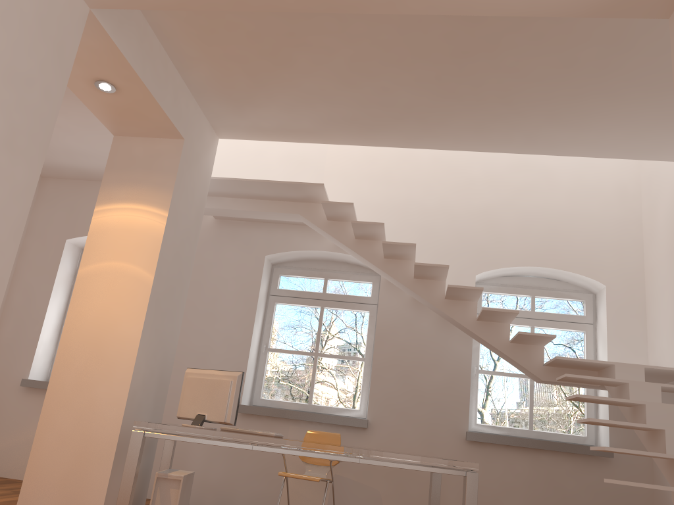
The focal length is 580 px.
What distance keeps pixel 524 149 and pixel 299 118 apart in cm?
200

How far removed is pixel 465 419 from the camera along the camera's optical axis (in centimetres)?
571

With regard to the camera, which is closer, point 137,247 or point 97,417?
point 97,417

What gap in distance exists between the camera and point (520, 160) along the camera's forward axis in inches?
256

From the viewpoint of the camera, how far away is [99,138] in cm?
592

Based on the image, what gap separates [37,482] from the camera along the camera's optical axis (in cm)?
409

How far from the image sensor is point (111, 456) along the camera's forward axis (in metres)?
4.08

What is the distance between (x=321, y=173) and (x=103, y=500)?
4035 mm

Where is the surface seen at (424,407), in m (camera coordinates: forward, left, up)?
(5.79, -0.87, -1.54)

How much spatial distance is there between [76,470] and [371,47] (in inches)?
142

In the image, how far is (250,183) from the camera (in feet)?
18.4

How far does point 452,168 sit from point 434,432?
287cm

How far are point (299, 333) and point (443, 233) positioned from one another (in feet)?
9.66

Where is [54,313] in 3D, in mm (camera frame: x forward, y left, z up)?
(6723, 3256, -709)

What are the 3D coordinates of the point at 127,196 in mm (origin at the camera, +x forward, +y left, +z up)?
(4727, 1698, 456)

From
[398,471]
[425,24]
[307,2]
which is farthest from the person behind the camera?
[398,471]

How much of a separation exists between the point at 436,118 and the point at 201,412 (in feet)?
9.69

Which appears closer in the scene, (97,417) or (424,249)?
(97,417)

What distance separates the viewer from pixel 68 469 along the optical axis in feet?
13.4

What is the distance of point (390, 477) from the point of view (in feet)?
18.5

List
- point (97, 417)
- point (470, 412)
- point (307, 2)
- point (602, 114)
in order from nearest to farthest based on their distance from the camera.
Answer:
point (307, 2), point (97, 417), point (602, 114), point (470, 412)

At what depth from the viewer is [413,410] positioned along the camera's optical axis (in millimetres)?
5794

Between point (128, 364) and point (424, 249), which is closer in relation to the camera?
point (128, 364)
